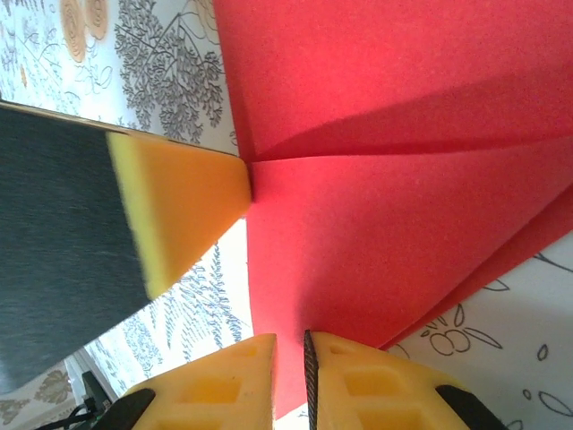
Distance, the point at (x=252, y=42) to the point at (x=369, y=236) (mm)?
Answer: 59 mm
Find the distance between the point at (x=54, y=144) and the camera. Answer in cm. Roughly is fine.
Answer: 6 cm
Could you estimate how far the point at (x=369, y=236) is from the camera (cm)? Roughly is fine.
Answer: 8 cm
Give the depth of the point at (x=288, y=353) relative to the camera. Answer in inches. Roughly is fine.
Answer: 4 in
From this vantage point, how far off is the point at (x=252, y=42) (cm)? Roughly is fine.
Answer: 9 cm
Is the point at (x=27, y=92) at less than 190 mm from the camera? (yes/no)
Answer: no
